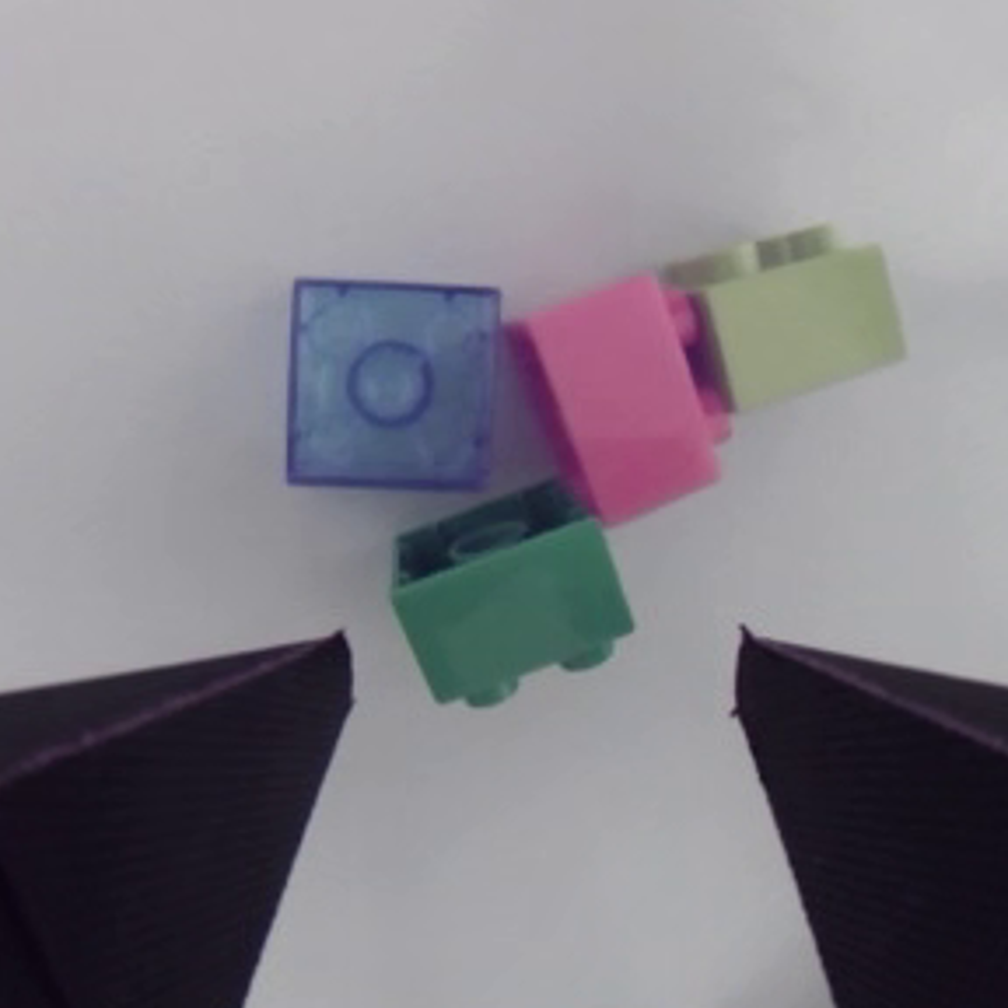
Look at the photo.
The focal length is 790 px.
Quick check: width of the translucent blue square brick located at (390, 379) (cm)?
I'd put it at 3.0 centimetres.
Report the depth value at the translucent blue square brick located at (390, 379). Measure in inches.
Close to 4.6 inches.
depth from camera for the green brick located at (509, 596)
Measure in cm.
That's 11.1 centimetres.
